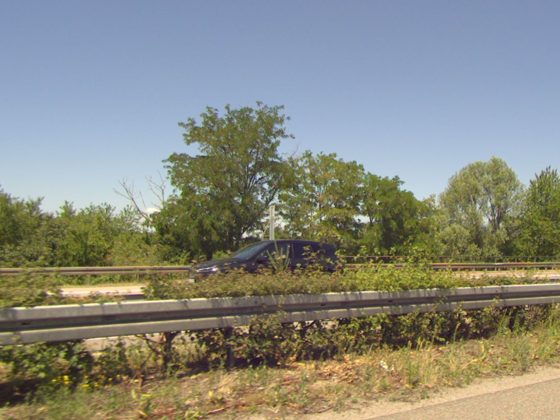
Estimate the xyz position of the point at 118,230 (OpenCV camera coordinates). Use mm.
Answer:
(-16747, 2118, 54478)

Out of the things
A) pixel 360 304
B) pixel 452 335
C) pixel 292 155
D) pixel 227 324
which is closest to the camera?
pixel 227 324

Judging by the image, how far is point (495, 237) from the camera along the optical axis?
4988 cm

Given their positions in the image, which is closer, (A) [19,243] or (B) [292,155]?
(A) [19,243]

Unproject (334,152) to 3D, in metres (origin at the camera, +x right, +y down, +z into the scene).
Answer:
(4.24, -4.23, 38.61)

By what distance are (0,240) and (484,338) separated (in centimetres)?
2396

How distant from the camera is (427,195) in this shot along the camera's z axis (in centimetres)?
3521

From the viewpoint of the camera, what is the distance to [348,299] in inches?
236

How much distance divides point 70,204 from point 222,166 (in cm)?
3215

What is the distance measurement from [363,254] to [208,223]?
22.0 metres

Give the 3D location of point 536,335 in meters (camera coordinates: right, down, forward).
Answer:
(3.48, 1.63, 6.55)

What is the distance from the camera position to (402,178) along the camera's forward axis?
38380 mm

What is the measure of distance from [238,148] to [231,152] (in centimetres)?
282

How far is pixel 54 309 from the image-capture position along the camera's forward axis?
451 cm

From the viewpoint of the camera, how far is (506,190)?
49.6m

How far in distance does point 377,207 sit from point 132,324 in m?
31.7

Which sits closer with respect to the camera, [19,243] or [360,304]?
[360,304]

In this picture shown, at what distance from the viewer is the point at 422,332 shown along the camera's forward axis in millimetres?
6871

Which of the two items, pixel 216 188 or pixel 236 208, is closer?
pixel 236 208

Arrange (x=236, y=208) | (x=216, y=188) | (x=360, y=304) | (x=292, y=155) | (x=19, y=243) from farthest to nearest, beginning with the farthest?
(x=292, y=155) → (x=216, y=188) → (x=236, y=208) → (x=19, y=243) → (x=360, y=304)

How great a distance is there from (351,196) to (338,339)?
2983cm

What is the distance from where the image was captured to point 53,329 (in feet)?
14.7

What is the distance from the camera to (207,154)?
32155mm
